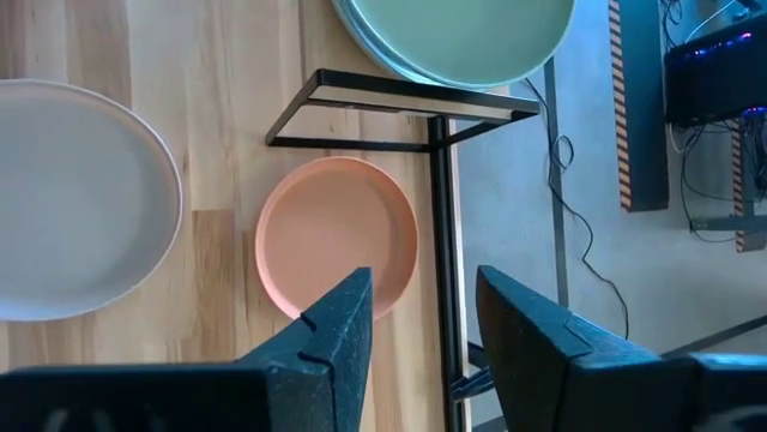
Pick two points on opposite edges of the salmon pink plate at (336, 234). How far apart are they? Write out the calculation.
Real span ≈ 18.4 cm
Opposite edges: (255, 236), (417, 239)
Apparent span = sqrt((417 - 255)^2 + (239 - 236)^2) = 162 px
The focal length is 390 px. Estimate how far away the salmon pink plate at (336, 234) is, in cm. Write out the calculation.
Depth = focal length * real span / apparent span = 390 * 18.4 / 162 = 44.3 cm
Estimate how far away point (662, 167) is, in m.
2.39
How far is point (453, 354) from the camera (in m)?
0.49
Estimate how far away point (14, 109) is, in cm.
30.5
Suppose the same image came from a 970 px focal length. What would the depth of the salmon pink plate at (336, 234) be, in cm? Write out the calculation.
Depth = focal length * real span / apparent span = 970 * 18.4 / 162 = 110.2 cm
